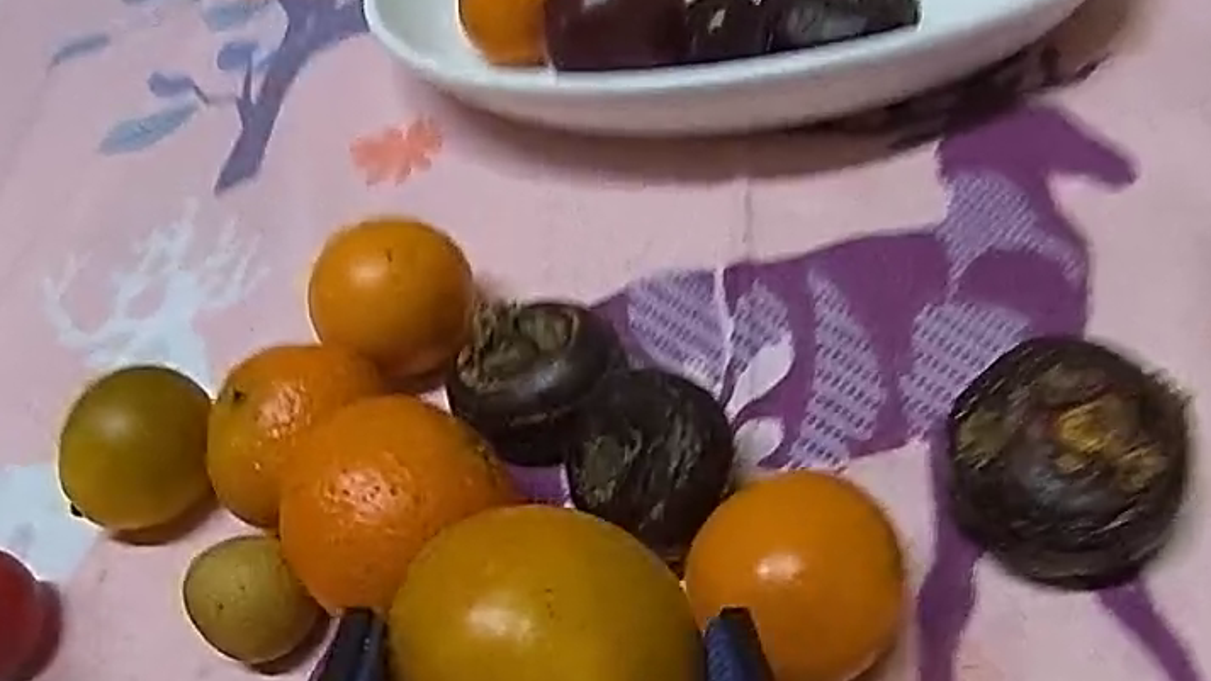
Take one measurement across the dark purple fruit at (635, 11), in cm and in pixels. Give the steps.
Physical size ~ 3.7 cm
Edges: (546, 11), (687, 11)
Apparent size = 687 - 546 = 141 px
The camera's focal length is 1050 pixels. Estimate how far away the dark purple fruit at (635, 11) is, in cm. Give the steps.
Distance from the camera = focal length * physical size / apparent size = 1050 * 3.7 / 141 = 27.6 cm
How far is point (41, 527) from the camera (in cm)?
24.9
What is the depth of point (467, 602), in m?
0.120
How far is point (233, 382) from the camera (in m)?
0.217
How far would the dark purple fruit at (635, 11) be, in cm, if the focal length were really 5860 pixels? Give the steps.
Distance from the camera = focal length * physical size / apparent size = 5860 * 3.7 / 141 = 153.8 cm
